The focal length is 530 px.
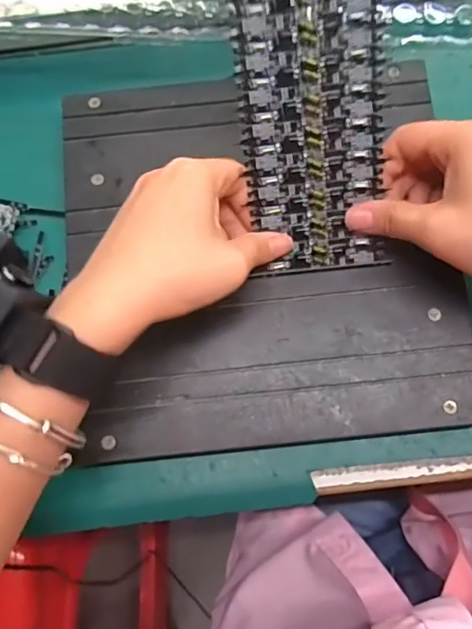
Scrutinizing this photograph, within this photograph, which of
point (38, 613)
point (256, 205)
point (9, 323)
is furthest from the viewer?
point (38, 613)

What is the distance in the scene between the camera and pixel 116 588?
99.3cm

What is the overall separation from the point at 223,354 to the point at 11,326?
0.116 metres

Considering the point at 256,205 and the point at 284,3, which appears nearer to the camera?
the point at 284,3

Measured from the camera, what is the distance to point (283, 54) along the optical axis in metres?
0.270

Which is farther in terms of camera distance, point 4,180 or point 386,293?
point 4,180

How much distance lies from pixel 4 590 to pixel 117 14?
19.45 inches

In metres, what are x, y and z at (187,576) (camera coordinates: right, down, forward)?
(-0.083, 0.459, 0.913)

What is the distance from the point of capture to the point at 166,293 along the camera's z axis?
238mm

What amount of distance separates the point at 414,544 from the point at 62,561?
387mm

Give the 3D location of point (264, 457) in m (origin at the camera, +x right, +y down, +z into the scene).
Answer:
(0.017, 0.082, 0.298)

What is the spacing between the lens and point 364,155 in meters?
0.285

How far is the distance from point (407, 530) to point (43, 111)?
41.2 centimetres

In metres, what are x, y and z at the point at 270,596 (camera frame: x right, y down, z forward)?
(0.027, 0.222, 0.405)

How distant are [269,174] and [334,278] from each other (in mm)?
69

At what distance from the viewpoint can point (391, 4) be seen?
324 millimetres

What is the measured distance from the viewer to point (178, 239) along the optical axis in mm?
242

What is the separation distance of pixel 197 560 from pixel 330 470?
0.728 m

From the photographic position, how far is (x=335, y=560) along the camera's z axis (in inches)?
14.85

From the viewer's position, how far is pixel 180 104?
0.345 m

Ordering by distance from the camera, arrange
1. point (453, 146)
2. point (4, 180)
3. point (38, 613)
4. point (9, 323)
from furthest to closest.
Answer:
point (38, 613) > point (4, 180) > point (453, 146) > point (9, 323)

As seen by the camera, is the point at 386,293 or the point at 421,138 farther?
the point at 386,293

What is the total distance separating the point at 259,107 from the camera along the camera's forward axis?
27.9 cm
